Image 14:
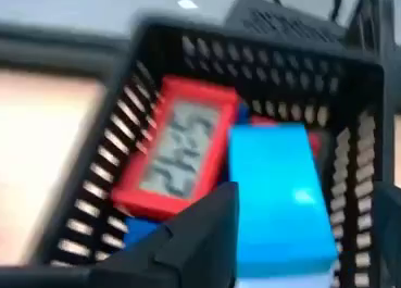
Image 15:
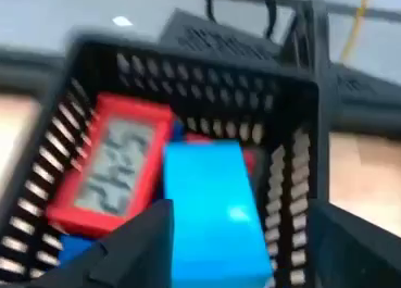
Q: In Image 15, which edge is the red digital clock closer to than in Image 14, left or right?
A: left
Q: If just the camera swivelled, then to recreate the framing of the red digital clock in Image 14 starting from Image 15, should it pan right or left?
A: left
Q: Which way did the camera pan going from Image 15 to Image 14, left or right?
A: left
